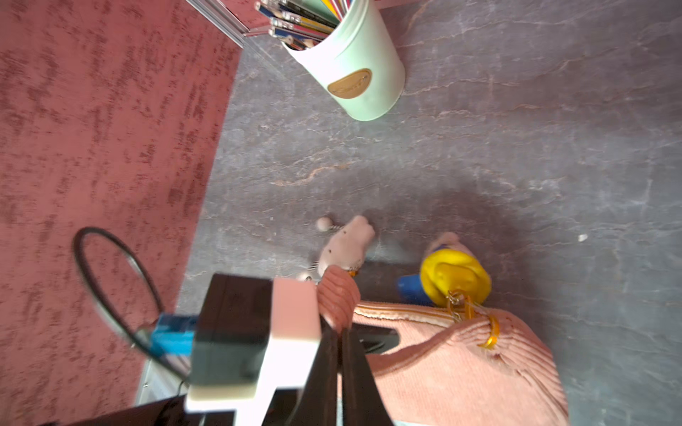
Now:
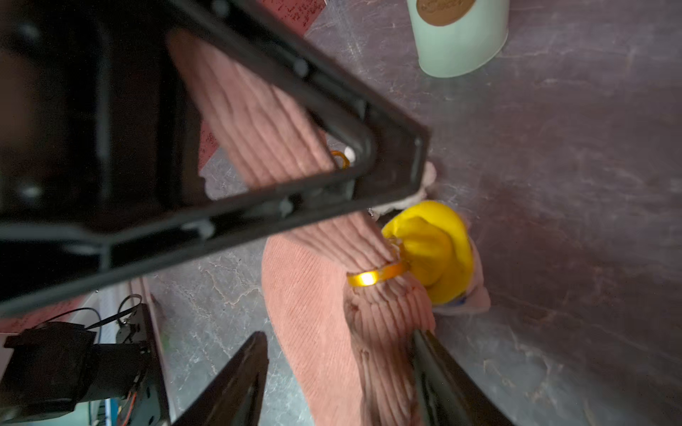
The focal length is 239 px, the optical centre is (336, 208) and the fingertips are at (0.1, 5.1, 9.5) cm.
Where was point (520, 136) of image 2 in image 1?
[435, 164]
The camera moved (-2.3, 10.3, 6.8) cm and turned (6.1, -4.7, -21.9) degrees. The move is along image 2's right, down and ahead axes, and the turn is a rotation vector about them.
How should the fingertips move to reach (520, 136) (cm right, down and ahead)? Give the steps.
Same point in image 1: (435, 164)
Lens distortion: small
With the camera's turn undone = (435, 164) rotated by (-6.1, 4.7, 21.9) degrees = (463, 233)
Parallax in y = 233 - 136 = 97 px
Pixels from centre = 233 - 208 = 25 px
Depth = (focal length * move down - pixels from centre * move ahead) / parallax = (239 * 10.3 - 25 * 6.8) / 97 = (2461.7 - 170) / 97 = 2291.7 / 97 = 23.6 cm
Right of the camera ~ 18.2 cm
Down from the camera ~ -6.7 cm
Offset = (right, down, depth) - fingertips = (18.2, -6.7, 23.6) - (0.1, 5.1, 9.5) = (18.1, -11.8, 14.1) cm
If I closed now, would that point be between the fingertips? no
